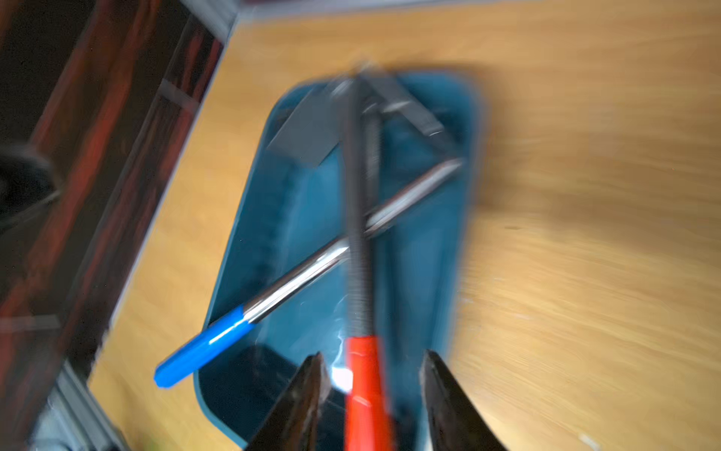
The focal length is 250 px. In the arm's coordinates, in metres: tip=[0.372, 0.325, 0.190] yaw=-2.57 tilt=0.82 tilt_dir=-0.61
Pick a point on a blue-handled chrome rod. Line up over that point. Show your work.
Blue-handled chrome rod: at (236, 323)
Spot straight below the gripper: (433, 327)
Gap right in the picture ~ -0.170 m
Gap up in the picture ~ 0.002 m
Picture right, in the arm's axes = (cos(yaw), sin(yaw)) = (cos(-2.57), sin(-2.57)) = (-0.841, -0.541)
Picture up, in the arm's axes = (-sin(yaw), cos(yaw)) = (0.541, -0.841)
Move = gap right * picture right + gap up * picture up = -0.170 * (-0.841, -0.541) + 0.002 * (0.541, -0.841) = (0.144, 0.090) m
New position = tip + move = (0.372, 0.325) + (0.144, 0.090) = (0.516, 0.415) m
Length of the move = sqrt(0.144**2 + 0.090**2) = 0.170 m
Lined up before moving (within 0.02 m)? 0.170 >= 0.02, so no
